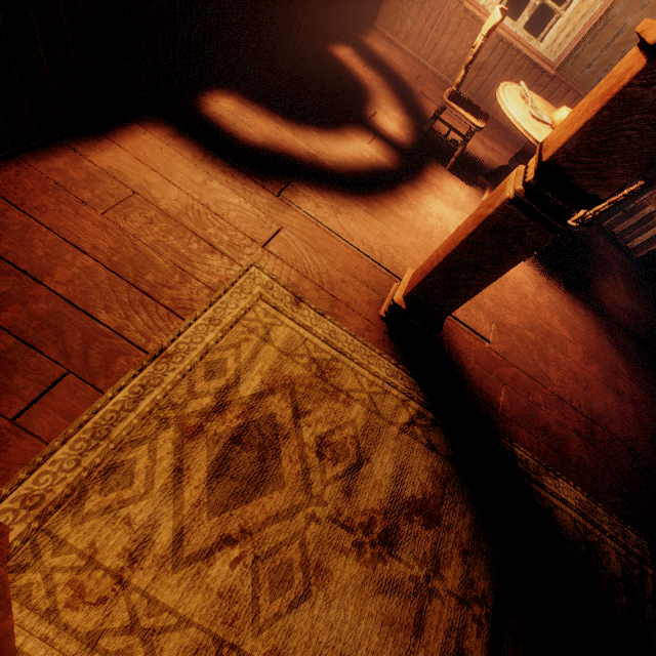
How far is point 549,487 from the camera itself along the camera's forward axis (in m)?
2.08

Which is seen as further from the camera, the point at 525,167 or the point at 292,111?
the point at 292,111

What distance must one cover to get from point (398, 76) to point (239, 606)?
5771 mm

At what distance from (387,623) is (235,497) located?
32.9 inches

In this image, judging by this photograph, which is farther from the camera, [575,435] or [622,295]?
[622,295]

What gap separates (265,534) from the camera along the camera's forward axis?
1.38m

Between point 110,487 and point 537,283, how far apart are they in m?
3.76

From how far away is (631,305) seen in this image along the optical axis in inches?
155

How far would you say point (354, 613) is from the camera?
136 cm

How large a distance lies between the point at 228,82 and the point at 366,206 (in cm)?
165

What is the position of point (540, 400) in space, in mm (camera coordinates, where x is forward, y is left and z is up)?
(2492, -1616, -549)

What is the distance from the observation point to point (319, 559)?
1.41 meters

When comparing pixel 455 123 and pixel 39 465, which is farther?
pixel 455 123

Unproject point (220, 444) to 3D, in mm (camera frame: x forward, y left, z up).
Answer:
(1473, 481, -522)

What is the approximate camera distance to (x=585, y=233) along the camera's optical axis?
14.7 ft

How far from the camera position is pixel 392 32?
5.12 metres

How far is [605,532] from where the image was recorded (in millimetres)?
2086

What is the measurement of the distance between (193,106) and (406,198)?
1947 mm

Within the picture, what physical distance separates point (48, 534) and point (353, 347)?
154 cm

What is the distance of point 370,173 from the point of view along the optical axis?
10.1ft

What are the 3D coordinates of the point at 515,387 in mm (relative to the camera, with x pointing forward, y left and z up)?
(2447, -1396, -447)

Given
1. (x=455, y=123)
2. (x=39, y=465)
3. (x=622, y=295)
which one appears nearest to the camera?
(x=39, y=465)

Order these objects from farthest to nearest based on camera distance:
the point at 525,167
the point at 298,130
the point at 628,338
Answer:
the point at 628,338 > the point at 298,130 > the point at 525,167
